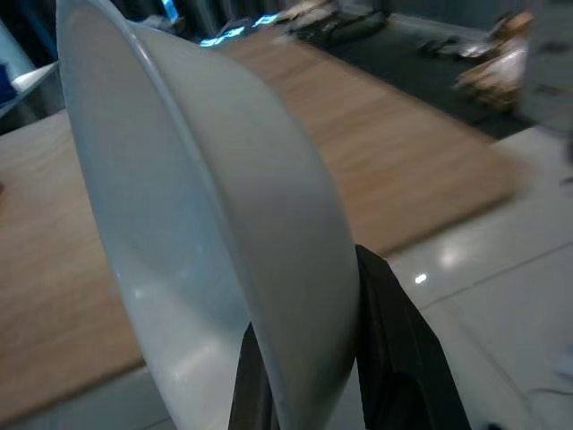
> What's the as-the-crow-flies distance from the point at (41,257) to the point at (446,299), in cm? Number only.
89.1
> Which is the more distant of the point at (55,356) and the point at (446,299)?
point at (446,299)
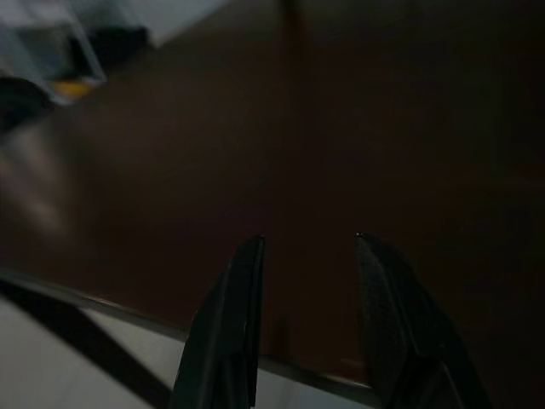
> What's the as-the-crow-flies distance from the point at (301,351) to the point at (203,313), in cm? Number only.
6.1
> Which is the more distant of the point at (370,310) and the point at (427,341)?
point at (370,310)
